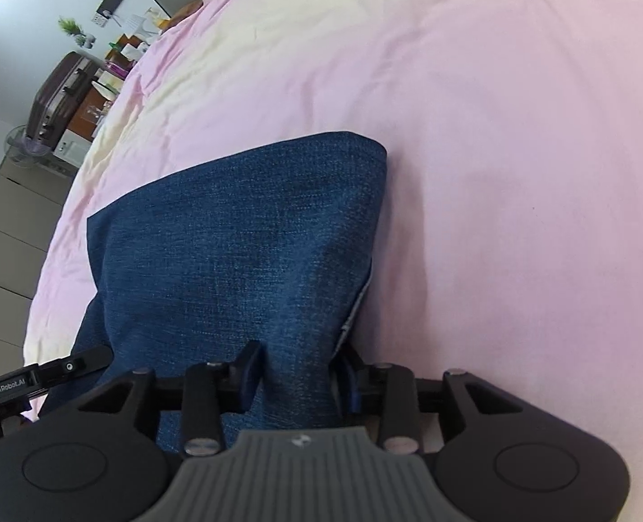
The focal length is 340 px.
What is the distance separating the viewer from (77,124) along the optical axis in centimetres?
125.0

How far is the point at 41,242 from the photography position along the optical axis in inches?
82.81

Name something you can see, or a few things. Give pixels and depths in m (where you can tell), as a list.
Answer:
- pants (239, 246): 0.142 m
- small fan (27, 147)
- sheet (510, 169): 0.116 m
- dark suitcase (63, 97): 1.162 m

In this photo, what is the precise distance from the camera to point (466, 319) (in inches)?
4.39

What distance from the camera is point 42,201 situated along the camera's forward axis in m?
2.12

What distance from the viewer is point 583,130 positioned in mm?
98

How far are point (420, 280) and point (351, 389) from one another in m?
0.06

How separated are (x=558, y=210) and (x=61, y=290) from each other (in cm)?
55.8

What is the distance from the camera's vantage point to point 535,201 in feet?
0.35

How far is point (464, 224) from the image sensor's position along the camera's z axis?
12.2cm

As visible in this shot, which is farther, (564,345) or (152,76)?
(152,76)

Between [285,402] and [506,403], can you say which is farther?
[285,402]

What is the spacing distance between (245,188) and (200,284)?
0.05 m

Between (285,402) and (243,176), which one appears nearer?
(285,402)

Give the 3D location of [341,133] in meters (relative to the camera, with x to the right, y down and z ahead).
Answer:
(0.009, -0.054, 0.136)

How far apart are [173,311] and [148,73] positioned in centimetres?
66.4

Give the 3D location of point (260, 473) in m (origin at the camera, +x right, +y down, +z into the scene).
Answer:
(-0.010, 0.035, 0.048)

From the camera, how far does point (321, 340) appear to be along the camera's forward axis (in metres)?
0.11
